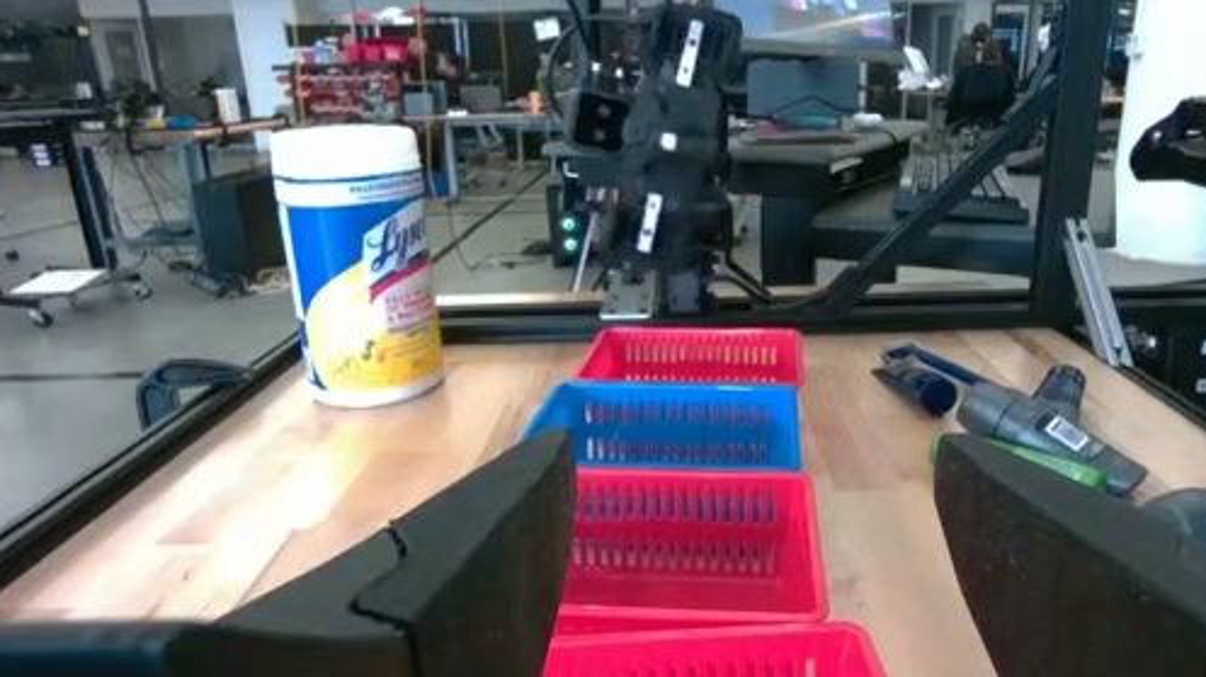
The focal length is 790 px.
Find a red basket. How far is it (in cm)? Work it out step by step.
Position in the image: (639, 355)
Edge pixels: (591, 354), (802, 357)
Span in the image = √((802 - 591)² + (357 - 354)²) = 211 px
Physical span ≈ 13.7 cm
Distance from the camera = focal length · physical span / span in the image = 790 · 13.7 / 211 = 51.3 cm
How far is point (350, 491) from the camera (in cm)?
47.7
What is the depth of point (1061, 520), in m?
0.078
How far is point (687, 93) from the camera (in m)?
0.553
